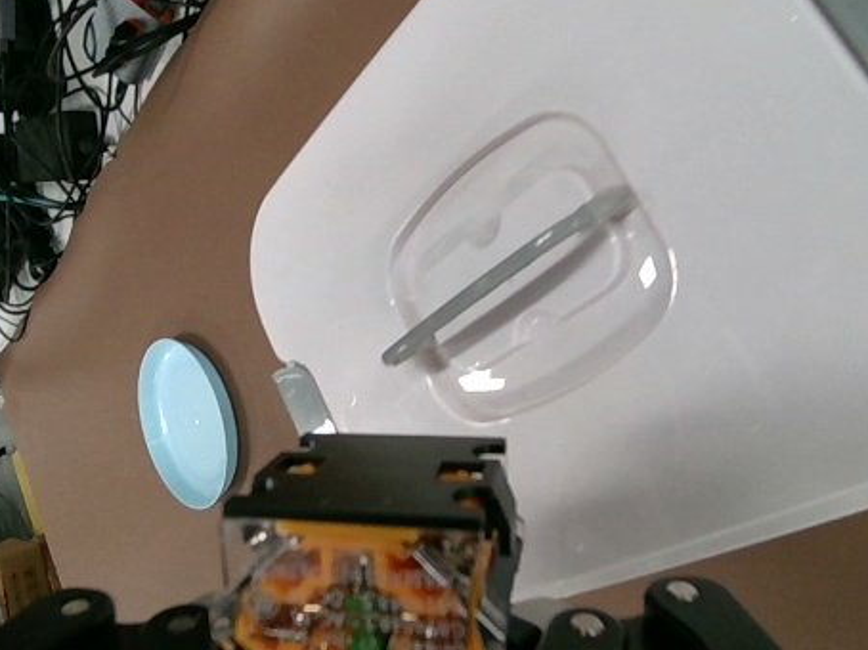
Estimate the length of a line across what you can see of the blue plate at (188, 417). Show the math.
Actual size ≈ 18.0 cm
Edge pixels: (168, 340), (209, 505)
Size in pixels = √((209 − 168)² + (505 − 340)²) = 170 px
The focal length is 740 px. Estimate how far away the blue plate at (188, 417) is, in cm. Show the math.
Depth = focal length × actual size / size in pixels = 740 × 18.0 / 170 = 78.4 cm
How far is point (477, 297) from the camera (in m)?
0.258
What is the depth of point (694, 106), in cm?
22.9
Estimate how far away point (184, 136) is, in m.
0.726
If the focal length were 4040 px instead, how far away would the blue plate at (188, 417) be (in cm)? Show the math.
Depth = focal length × actual size / size in pixels = 4040 × 18.0 / 170 = 427.8 cm
